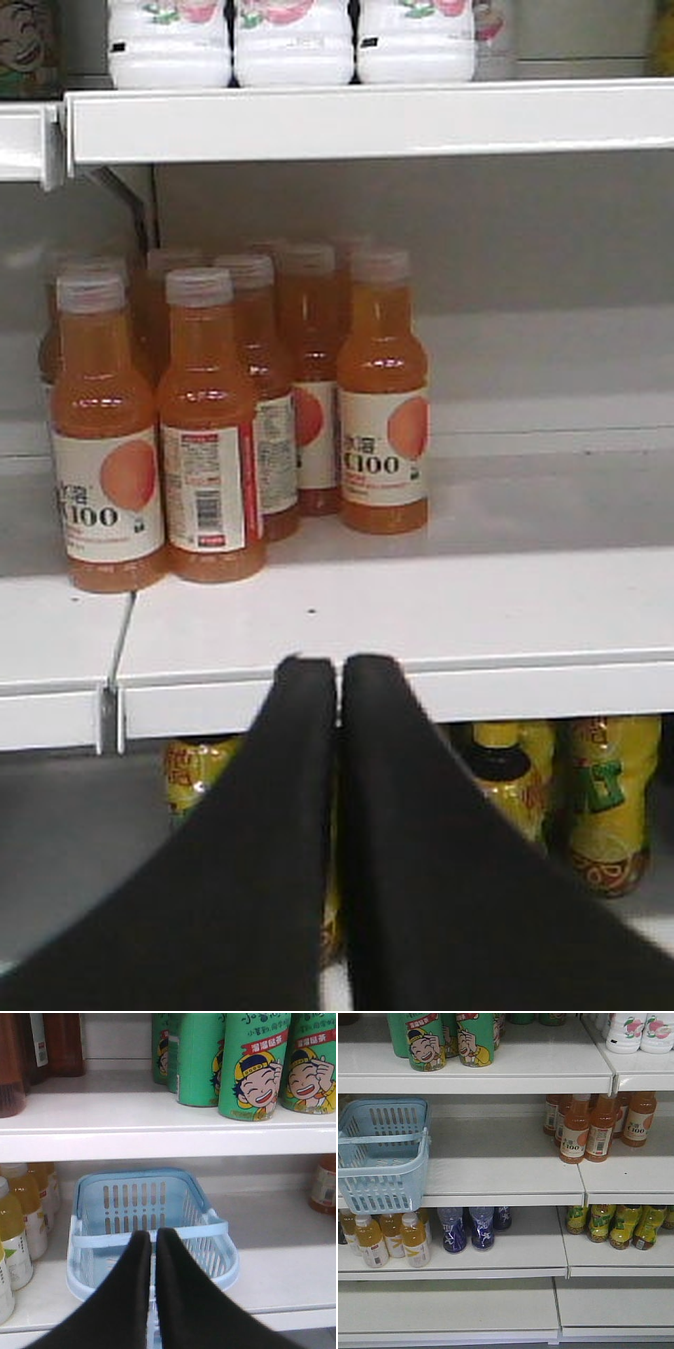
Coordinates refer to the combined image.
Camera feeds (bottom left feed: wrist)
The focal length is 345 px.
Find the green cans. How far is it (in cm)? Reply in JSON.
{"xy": [255, 1065], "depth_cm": 36.2}
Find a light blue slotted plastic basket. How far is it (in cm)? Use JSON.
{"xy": [133, 1200], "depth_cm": 61.4}
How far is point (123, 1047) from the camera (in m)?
0.659
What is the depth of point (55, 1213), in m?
0.709
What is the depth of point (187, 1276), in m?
0.085
